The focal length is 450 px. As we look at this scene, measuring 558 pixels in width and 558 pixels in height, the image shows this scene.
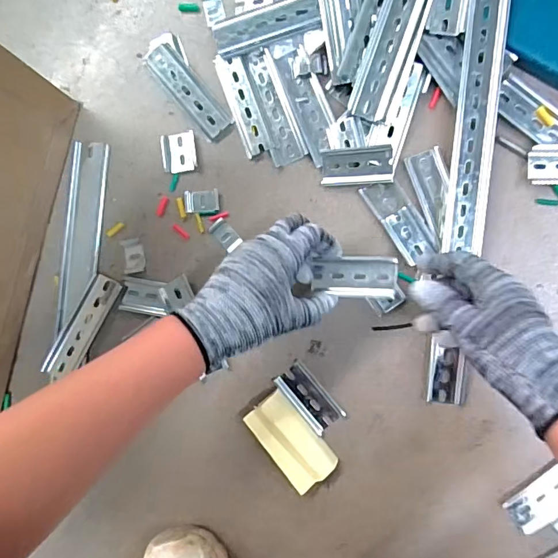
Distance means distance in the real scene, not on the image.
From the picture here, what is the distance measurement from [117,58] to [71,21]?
59mm

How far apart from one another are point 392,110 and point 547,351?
26.1 centimetres

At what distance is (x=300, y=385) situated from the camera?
0.463 meters

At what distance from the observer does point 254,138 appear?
460 mm

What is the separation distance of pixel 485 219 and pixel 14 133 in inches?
17.30

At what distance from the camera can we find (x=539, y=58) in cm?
41.0

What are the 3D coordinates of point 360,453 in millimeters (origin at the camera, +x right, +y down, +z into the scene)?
(82, 175, 453)

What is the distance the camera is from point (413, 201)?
0.443m

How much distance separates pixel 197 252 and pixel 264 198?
9.0 cm

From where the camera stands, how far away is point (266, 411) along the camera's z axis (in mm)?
446

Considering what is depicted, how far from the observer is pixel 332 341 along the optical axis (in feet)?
1.513

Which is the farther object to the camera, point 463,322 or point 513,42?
point 513,42

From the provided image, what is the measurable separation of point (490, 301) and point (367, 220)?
0.533ft

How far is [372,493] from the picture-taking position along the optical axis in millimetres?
452

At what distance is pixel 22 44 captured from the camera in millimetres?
474

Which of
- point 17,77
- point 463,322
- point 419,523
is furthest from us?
point 419,523

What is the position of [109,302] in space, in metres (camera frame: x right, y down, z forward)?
(-0.181, 0.025, 0.483)

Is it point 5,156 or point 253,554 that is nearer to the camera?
point 5,156

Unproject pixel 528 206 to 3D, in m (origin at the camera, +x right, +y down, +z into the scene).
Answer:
(0.238, -0.070, 0.433)

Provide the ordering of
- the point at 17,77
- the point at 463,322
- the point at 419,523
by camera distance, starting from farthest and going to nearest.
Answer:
1. the point at 419,523
2. the point at 17,77
3. the point at 463,322

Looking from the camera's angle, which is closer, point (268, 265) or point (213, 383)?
point (268, 265)

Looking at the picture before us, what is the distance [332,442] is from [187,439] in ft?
0.492

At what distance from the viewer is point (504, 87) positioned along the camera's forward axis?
0.429 m
